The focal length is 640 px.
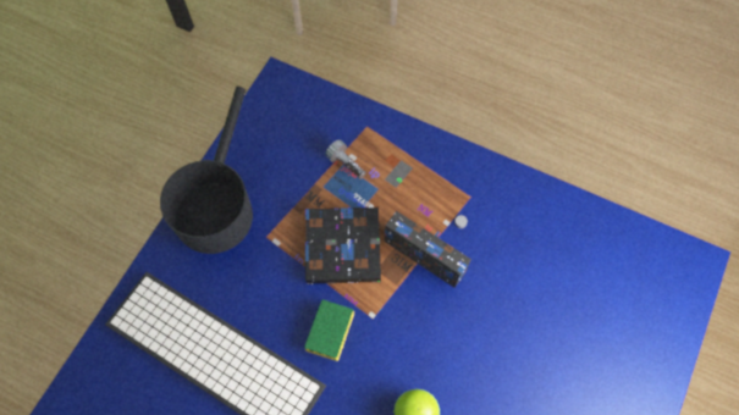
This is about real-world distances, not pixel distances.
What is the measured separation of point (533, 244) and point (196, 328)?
0.704 m

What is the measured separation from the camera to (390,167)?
139.4 cm

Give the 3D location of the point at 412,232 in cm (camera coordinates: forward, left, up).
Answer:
(123.5, -8.2, -4.9)

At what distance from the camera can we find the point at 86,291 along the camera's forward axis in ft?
7.104

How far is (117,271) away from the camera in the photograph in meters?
2.195

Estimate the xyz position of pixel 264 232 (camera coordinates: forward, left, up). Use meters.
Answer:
(1.331, 0.221, -0.053)

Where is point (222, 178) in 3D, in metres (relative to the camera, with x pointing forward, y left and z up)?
(1.354, 0.311, 0.060)

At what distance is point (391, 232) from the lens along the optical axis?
1.252 metres

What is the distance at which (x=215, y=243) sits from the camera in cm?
126.2

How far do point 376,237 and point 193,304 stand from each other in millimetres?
389

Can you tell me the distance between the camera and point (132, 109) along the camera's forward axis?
2471mm

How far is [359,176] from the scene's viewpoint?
1.354 metres

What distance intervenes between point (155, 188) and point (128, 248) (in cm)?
24.3

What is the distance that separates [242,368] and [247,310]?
11.9 cm

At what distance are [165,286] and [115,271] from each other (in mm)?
1045

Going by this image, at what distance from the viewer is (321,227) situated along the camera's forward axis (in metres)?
1.305

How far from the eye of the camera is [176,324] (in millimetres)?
1233
